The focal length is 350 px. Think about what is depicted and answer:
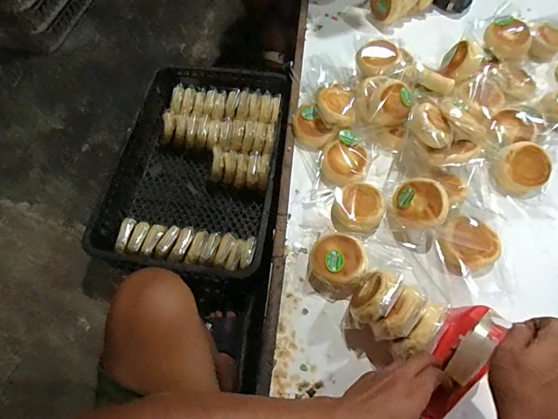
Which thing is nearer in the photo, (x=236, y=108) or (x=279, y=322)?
(x=279, y=322)

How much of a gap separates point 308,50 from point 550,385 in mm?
771

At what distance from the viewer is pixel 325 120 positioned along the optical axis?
695 mm

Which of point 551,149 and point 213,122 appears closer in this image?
point 551,149

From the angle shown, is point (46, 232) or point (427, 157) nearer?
point (427, 157)

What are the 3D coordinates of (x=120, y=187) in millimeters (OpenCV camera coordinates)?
(-446, -65, 953)

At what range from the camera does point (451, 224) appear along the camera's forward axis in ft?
2.132

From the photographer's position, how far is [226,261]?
2.699 ft

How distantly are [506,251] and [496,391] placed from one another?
0.347 meters

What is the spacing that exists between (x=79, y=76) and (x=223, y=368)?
1188 millimetres

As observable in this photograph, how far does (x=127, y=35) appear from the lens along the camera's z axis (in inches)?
51.37

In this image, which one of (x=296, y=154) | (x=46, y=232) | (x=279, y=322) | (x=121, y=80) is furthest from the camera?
(x=121, y=80)

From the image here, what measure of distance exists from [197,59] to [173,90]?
23.8 cm

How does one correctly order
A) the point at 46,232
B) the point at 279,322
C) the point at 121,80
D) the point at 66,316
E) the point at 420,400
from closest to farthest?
the point at 420,400 < the point at 279,322 < the point at 66,316 < the point at 46,232 < the point at 121,80

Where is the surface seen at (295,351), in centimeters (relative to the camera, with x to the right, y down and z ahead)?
(2.4, 22.5, 57.5)

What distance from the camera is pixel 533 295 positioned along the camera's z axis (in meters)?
0.628

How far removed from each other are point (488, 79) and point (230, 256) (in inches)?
26.58

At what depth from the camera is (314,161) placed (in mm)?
722

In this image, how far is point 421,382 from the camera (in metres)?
0.415

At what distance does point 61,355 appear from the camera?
0.805 meters

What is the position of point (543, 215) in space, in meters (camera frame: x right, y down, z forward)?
(0.486, 0.008, 0.684)

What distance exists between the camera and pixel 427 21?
36.34 inches

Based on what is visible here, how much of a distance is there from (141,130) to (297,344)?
0.741 meters
